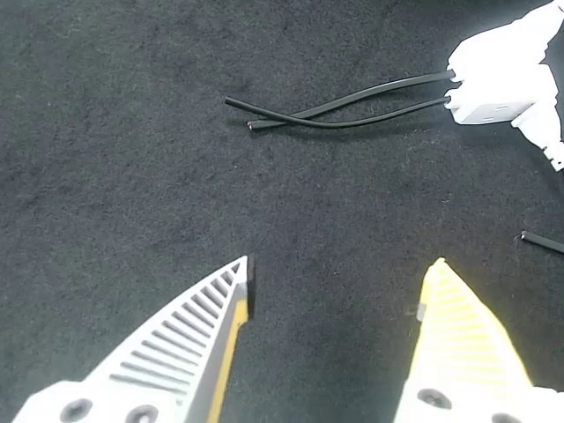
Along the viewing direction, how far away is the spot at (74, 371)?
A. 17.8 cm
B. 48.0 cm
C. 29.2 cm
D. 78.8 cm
A
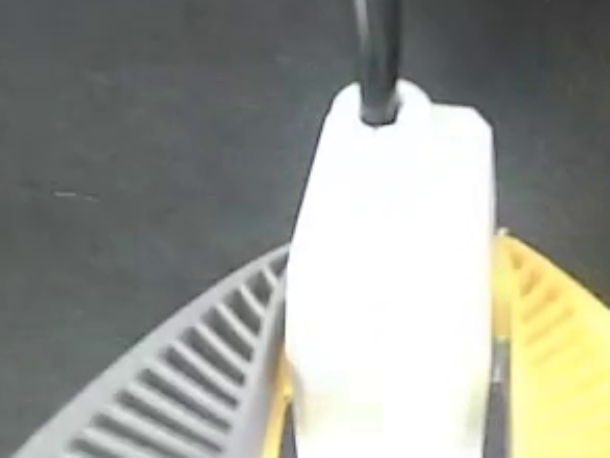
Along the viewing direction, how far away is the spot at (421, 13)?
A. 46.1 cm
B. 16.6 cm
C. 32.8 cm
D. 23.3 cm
B
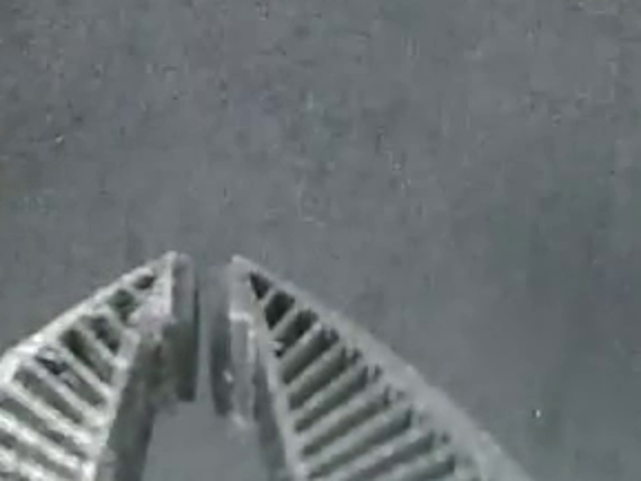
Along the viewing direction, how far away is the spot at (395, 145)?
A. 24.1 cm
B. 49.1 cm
A
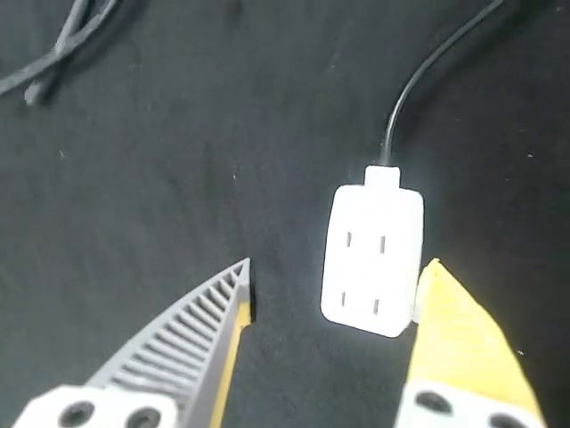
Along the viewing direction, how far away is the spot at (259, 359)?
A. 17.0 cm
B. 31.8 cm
A
